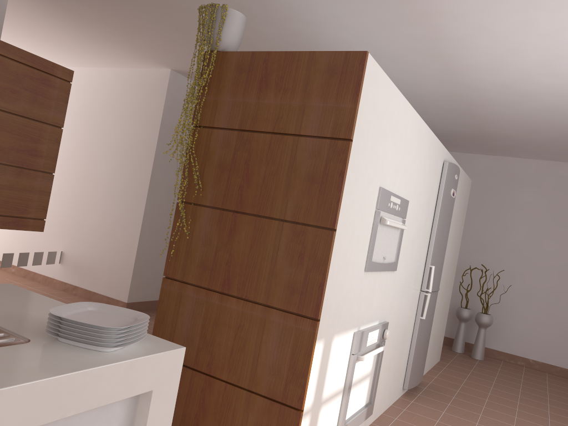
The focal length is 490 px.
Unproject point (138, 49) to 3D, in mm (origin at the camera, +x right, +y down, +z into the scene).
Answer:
(-1329, -1496, 4506)

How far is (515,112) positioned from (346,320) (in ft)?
9.53

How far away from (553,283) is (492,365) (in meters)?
1.24

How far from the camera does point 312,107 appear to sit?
226 cm

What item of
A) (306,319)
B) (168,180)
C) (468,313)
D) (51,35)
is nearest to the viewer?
(306,319)

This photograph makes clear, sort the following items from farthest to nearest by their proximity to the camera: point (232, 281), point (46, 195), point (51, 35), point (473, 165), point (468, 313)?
1. point (473, 165)
2. point (468, 313)
3. point (51, 35)
4. point (46, 195)
5. point (232, 281)

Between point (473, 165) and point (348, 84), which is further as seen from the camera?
point (473, 165)

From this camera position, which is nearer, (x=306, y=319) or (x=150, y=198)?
(x=306, y=319)

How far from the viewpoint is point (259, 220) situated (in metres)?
2.33

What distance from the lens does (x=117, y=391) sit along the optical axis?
3.88 feet

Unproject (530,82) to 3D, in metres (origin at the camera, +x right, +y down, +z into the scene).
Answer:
(1.78, -0.94, 3.55)

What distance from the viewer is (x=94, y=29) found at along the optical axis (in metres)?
4.15

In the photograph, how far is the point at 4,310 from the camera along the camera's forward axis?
142cm

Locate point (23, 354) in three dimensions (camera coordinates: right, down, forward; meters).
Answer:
(-0.59, 0.32, 1.11)

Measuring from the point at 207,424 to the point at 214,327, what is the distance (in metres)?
0.46

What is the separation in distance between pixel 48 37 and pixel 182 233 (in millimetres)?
3259

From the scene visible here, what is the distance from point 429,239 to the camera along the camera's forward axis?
3906mm

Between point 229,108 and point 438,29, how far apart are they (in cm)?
142

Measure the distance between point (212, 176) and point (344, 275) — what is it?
82 cm

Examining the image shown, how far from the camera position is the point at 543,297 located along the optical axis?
232 inches

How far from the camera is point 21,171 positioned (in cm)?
337

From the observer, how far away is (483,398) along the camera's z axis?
4.24 metres
